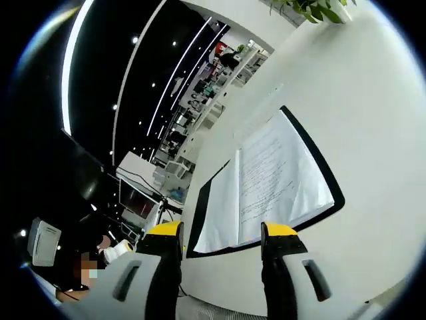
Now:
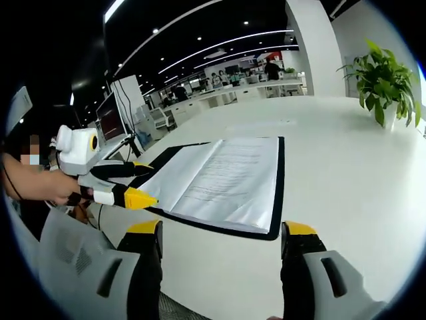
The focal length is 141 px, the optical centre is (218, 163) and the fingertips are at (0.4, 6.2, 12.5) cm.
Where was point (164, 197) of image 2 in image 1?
[225, 234]
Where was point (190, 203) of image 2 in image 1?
[251, 225]
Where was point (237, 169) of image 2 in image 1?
[269, 166]
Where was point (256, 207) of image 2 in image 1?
[308, 188]
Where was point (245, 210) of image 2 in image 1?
[301, 197]
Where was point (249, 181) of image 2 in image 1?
[286, 168]
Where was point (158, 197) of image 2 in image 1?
[220, 238]
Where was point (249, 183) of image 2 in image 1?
[287, 170]
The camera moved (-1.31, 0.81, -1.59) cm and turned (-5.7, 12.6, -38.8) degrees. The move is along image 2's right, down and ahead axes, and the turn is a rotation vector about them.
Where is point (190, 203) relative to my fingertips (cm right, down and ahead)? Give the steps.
In image 1: (251, 225)
Lens distortion: small
Corrected for the turn = (251, 225) rotated by (5.7, -12.6, 38.8) degrees = (181, 207)
Disparity in x = 181 - 190 = -9 px, too small to triangulate
Depth by eye: about 25.9 cm
Right of the camera: about -5.4 cm
Down from the camera: about 7.8 cm
From the fingertips = (right, down, depth) - fingertips = (-5.4, 7.8, 25.9) - (0.4, 6.2, 12.5) = (-5.8, 1.6, 13.4) cm
If I closed now, would that point be between the fingertips? no
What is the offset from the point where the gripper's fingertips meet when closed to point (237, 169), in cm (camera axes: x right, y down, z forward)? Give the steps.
In image 1: (269, 166)
Lens distortion: small
Corrected for the turn = (269, 166) rotated by (5.7, -12.6, 38.8) degrees = (230, 173)
Disparity in x = 230 - 237 = -7 px, too small to triangulate
Depth by eye: about 31.2 cm
Right of the camera = (x - centre x) * depth / focal length = (237 - 218) * 31.2 / 141 = 4.2 cm
Down from the camera = (y - centre y) * depth / focal length = (169 - 163) * 31.2 / 141 = 1.3 cm
From the fingertips = (right, down, depth) - fingertips = (4.2, 1.3, 31.2) - (0.4, 6.2, 12.5) = (3.8, -4.9, 18.7) cm
If I closed now, would that point be between the fingertips? no
